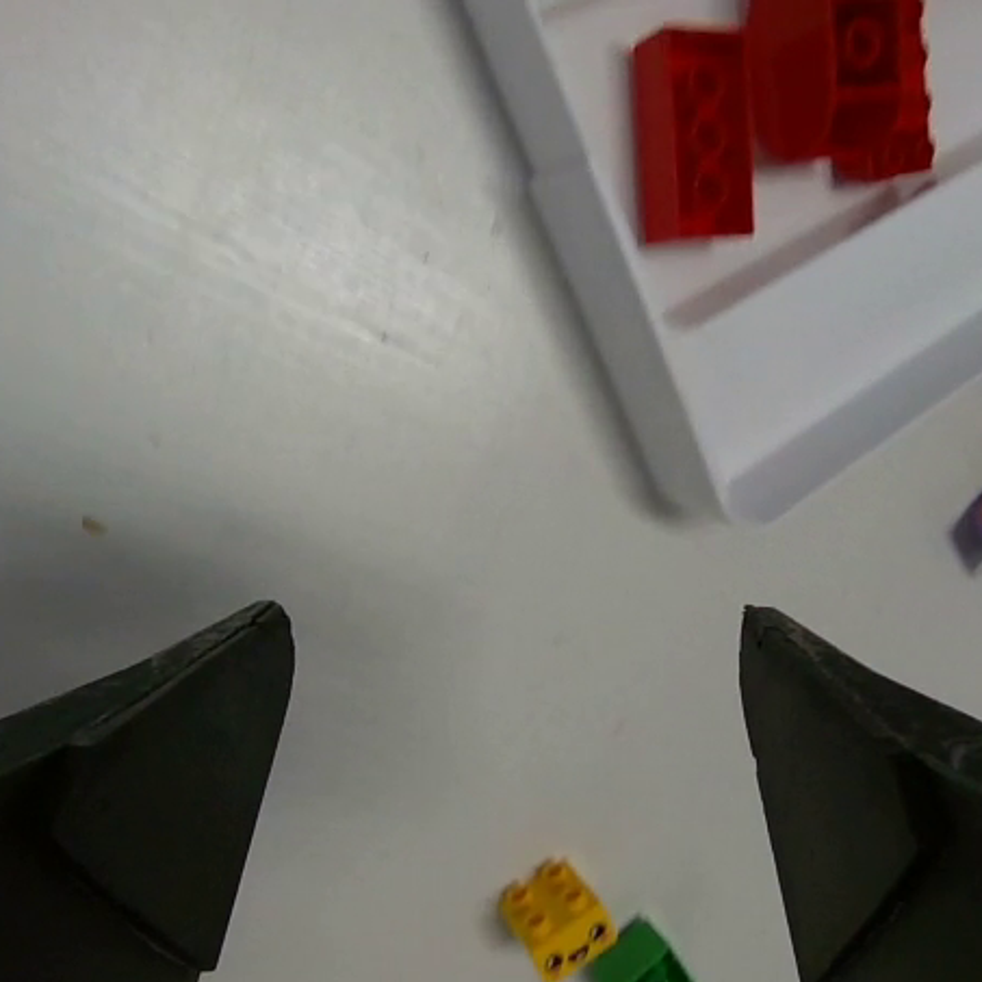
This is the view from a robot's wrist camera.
(1) Do the gripper's fingertips sit more than 10 cm away from the yellow lego at column 551, row 911, measured in a straight line?
a. No b. Yes
Solution: b
(2) Would you say the red lego at column 686, row 70 sits to the left of the claw?
a. No b. Yes
Solution: a
(3) Up or down: where is the red lego at column 686, row 70 in the image relative to the yellow lego at column 551, row 911?
a. down b. up
Solution: b
